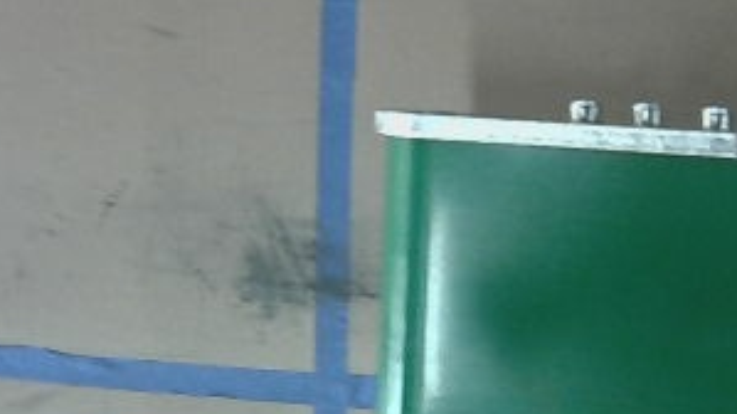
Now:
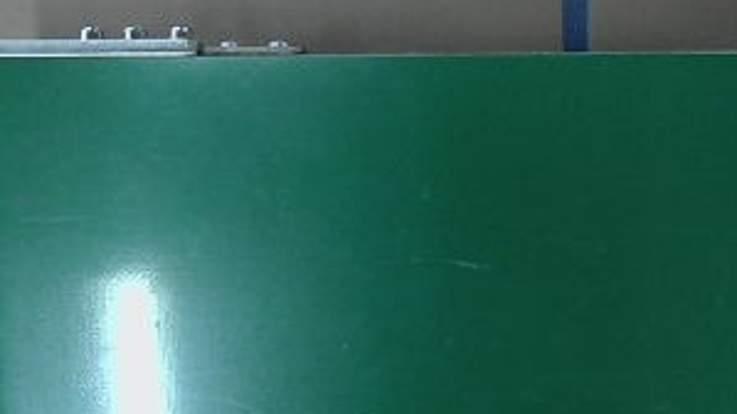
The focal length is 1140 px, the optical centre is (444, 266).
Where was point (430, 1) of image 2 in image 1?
out of view
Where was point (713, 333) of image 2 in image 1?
out of view
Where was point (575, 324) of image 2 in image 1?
out of view
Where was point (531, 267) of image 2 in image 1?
out of view
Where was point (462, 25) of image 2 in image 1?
out of view
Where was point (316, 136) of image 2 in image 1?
out of view
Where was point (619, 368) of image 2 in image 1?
out of view
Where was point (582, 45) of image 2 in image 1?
out of view
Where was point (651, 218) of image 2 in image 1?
out of view
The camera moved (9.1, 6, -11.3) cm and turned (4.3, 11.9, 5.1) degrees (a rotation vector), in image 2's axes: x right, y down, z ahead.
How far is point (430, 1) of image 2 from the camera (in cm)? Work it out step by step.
Same point in image 1: out of view, so can't triangulate
Depth by eye ≈ 43.7 cm
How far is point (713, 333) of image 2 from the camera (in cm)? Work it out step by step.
Same point in image 1: out of view, so can't triangulate
Depth by eye ≈ 38.7 cm
